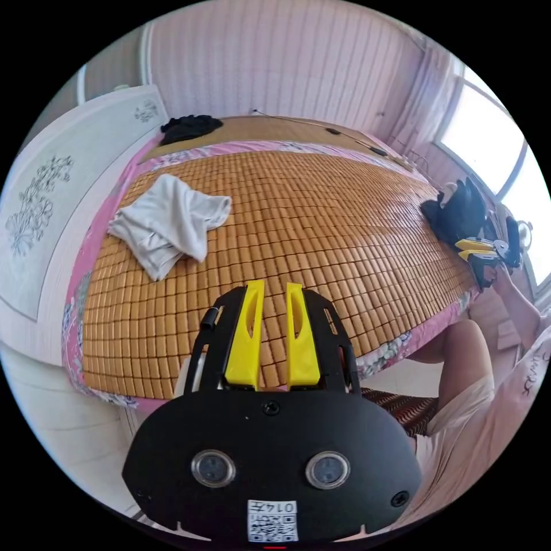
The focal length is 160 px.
[request] The spot at pixel (338,207) — depth? A rough figure will do.
[reply] I'd estimate 54cm.
[request] Q: distance between the spot at pixel (294,422) and the spot at pixel (338,207)? A rough figure will do.
[reply] Estimated: 63cm.
[request] what's the real distance the spot at pixel (135,252) to the spot at pixel (280,374)
A rough figure will do.
[reply] Approximately 48cm.
[request] camera to the spot at pixel (189,341) distance pls
A rough figure will do.
[reply] Maybe 30cm.
[request] How far does the spot at pixel (170,264) lie from the point of view of this shot? A rough figure will do.
[reply] Roughly 36cm from the viewpoint.
